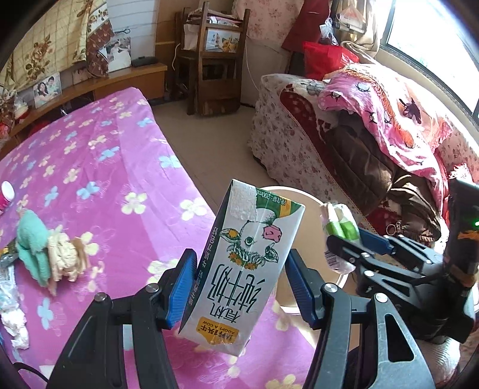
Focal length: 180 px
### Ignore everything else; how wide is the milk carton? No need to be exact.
Roughly 4 centimeters

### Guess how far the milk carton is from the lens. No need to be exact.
Roughly 10 centimeters

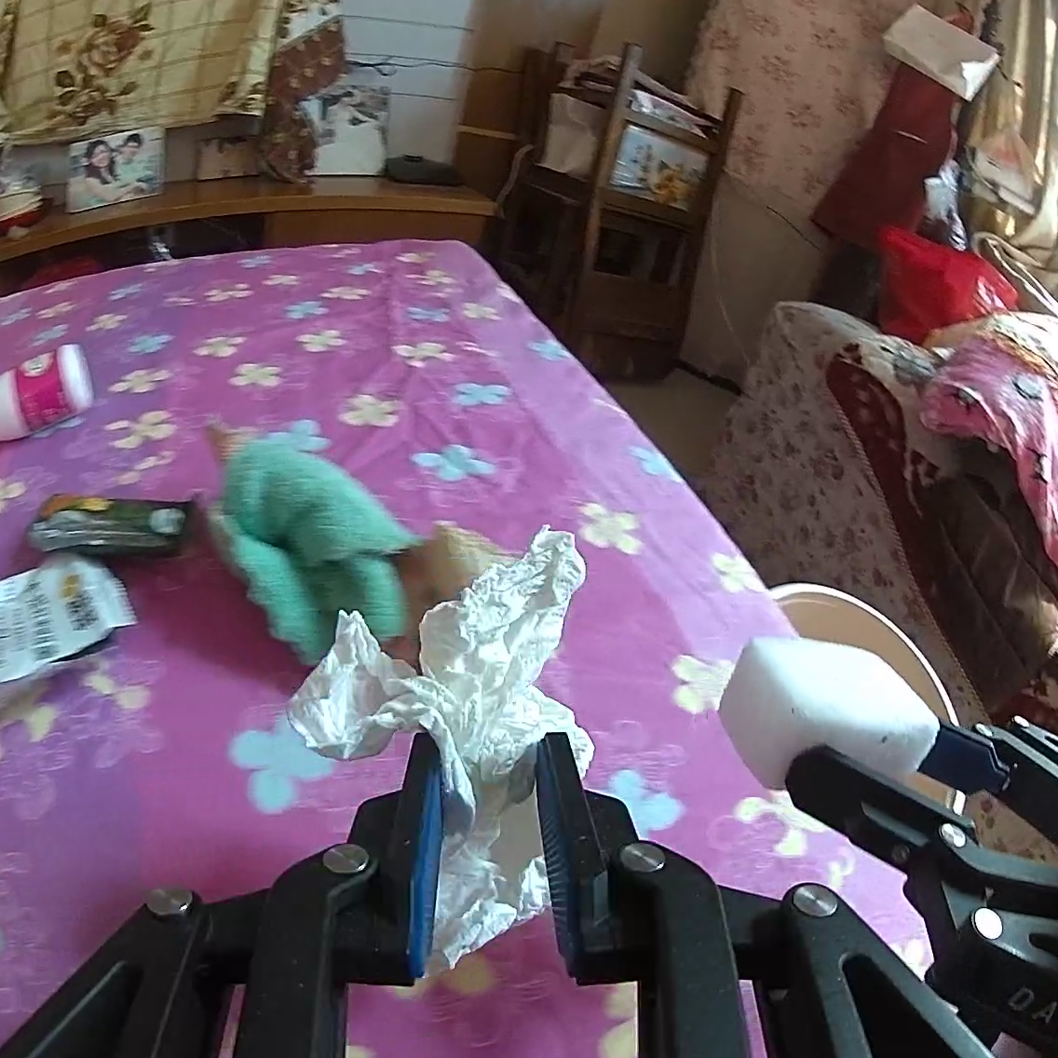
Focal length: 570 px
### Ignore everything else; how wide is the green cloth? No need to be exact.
Roughly 6 centimeters

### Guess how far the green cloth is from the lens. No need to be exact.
Roughly 21 centimeters

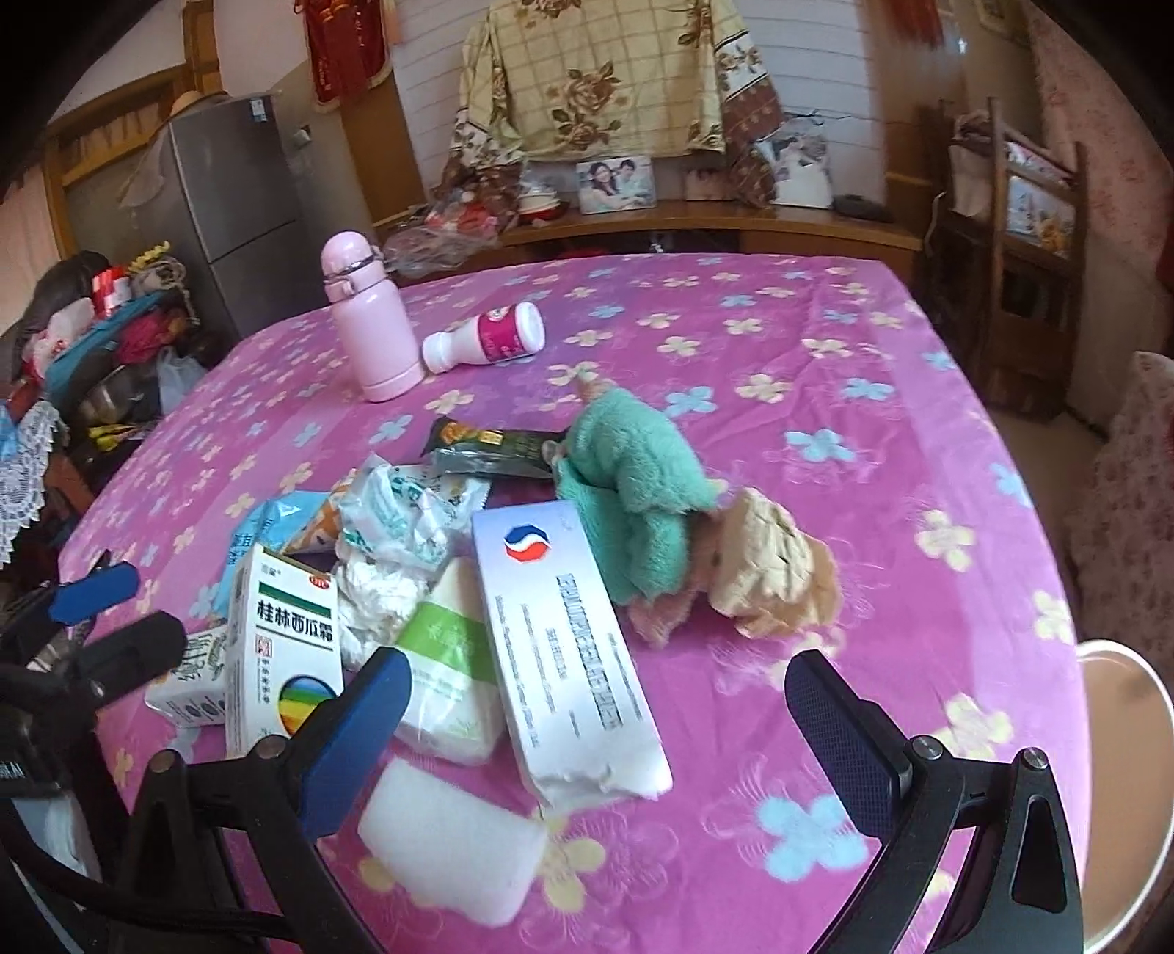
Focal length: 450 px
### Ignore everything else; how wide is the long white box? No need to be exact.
Roughly 5 centimeters

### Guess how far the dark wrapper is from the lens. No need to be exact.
Roughly 25 centimeters

